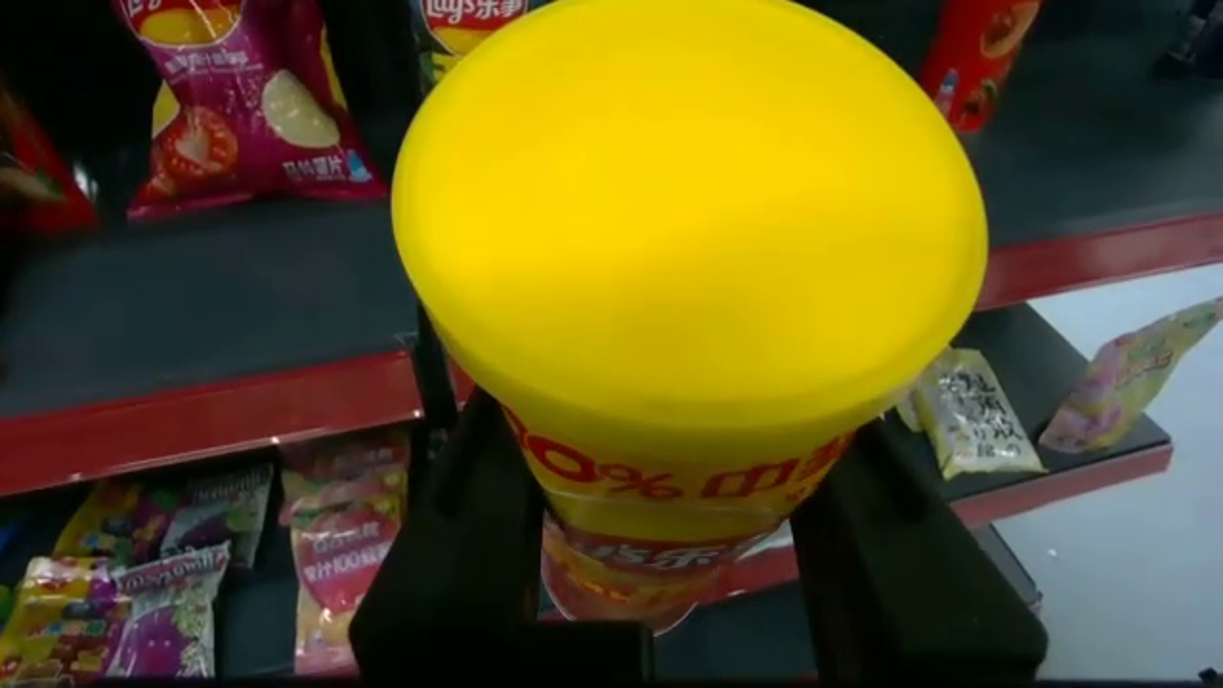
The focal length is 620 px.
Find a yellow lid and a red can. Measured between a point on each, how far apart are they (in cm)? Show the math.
Yellow lid: at (690, 213), depth ~ 6.1 cm
Red can: at (990, 29), depth ~ 45.9 cm
Offset in the image plane ~ 35.8 cm
Depth offset = 45.9 - 6.1 = 39.8 cm
Distance = sqrt(offset in the image plane**2 + depth offset**2) = sqrt(35.8**2 + 39.8**2) = 53.5 cm
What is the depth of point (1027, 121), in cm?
52.3
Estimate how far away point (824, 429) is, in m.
0.056
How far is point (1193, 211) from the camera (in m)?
0.422
